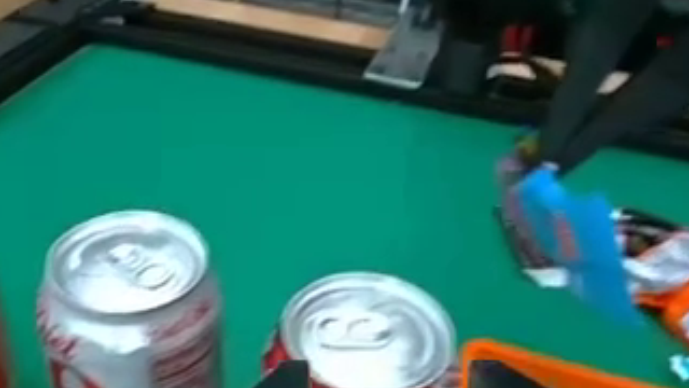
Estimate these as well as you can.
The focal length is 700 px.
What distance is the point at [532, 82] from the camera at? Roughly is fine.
Roughly 65 centimetres

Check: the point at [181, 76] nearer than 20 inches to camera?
No

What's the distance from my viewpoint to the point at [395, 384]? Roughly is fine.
Roughly 20 centimetres

